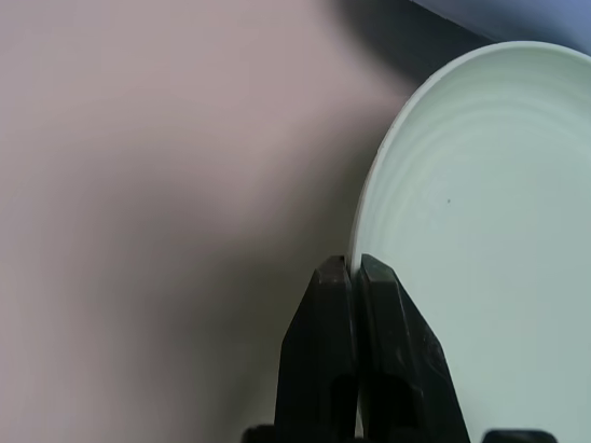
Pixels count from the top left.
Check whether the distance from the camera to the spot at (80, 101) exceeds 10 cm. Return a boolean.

true

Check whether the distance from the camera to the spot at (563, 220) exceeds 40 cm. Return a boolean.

false

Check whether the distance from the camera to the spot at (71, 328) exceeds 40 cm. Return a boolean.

false

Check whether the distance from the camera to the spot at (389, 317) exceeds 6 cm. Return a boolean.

true

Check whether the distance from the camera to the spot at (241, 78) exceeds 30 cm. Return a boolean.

false

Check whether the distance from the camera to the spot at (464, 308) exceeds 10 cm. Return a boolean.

true

